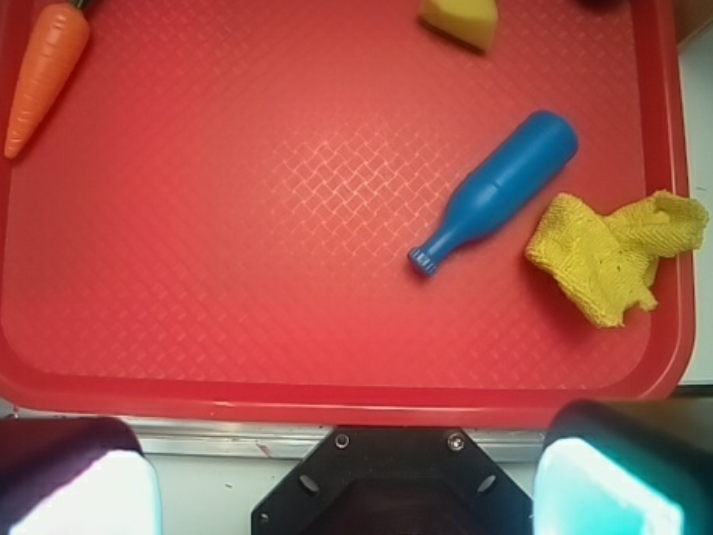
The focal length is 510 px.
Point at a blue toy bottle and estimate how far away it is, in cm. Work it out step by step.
Position in the image: (496, 191)
Opposite edges: (417, 268), (568, 121)
Size in pixels = sqrt((568 - 417)**2 + (268 - 121)**2) = 211 px
Physical size ~ 11.6 cm
Depth = focal length * physical size / size in pixels = 510 * 11.6 / 211 = 28.0 cm
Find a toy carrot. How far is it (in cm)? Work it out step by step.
Position in the image: (48, 76)
Opposite edges: (26, 49), (74, 68)
Size in pixels = sqrt((74 - 26)**2 + (68 - 49)**2) = 52 px
Physical size ~ 3.3 cm
Depth = focal length * physical size / size in pixels = 510 * 3.3 / 52 = 32.4 cm
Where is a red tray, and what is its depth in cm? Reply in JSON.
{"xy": [239, 290], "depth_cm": 30.6}
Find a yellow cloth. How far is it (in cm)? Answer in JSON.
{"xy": [613, 247], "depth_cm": 25.5}
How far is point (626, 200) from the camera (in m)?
0.298
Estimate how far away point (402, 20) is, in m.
0.320
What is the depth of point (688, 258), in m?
0.272
